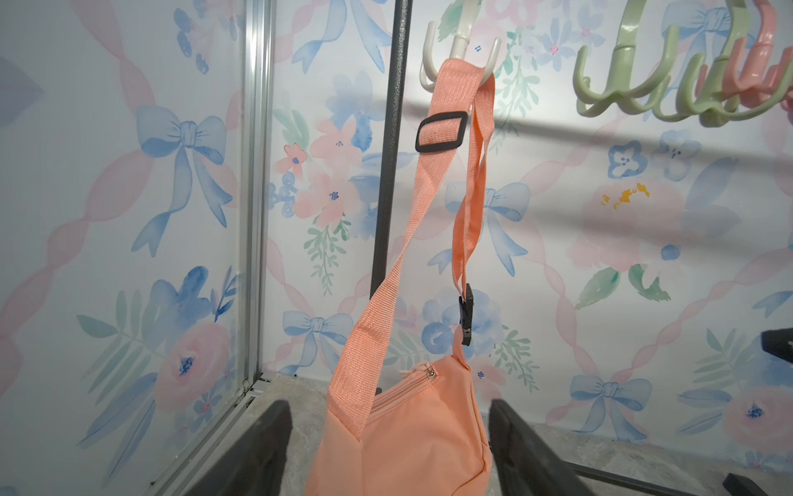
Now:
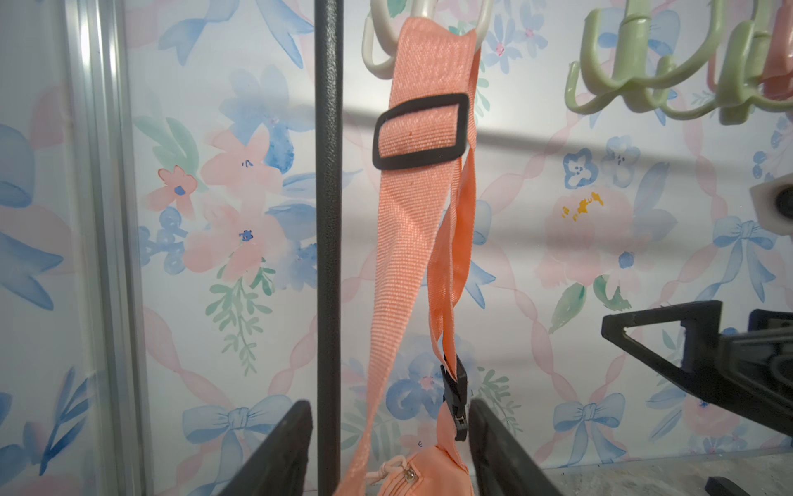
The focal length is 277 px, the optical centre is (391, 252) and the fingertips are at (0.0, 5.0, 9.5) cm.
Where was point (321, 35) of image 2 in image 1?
[394, 53]
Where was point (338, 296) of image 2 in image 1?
[386, 242]
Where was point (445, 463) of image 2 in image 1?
[456, 365]
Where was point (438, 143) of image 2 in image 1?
[448, 139]
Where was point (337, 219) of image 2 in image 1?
[391, 186]
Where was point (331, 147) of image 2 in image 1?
[392, 135]
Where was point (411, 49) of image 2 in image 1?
[444, 81]
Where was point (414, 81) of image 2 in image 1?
[442, 101]
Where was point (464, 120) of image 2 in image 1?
[463, 127]
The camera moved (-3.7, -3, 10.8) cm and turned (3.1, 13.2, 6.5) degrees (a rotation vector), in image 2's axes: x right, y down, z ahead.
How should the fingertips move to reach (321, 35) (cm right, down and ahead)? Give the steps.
Match in image 1: (394, 53)
Lens distortion: small, but non-square pixels can throw off triangulation
Depth by eye ≈ 14.1 cm
Right of the camera ≈ -3.5 cm
Down from the camera ≈ -10.3 cm
Offset = (right, down, depth) − fingertips = (-3.5, -10.3, 14.1) − (0.0, 5.0, 9.5) = (-3.5, -15.3, 4.6) cm
Between the fingers? no
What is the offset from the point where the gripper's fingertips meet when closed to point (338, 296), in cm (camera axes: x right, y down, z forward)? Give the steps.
Match in image 1: (386, 242)
Lens distortion: small, but non-square pixels can throw off triangulation
Depth by eye ≈ 16.5 cm
Right of the camera ≈ -3.1 cm
Down from the camera ≈ 2.4 cm
Offset = (right, down, depth) − fingertips = (-3.1, 2.4, 16.5) − (0.0, 5.0, 9.5) = (-3.1, -2.6, 7.0) cm
Between the fingers? no
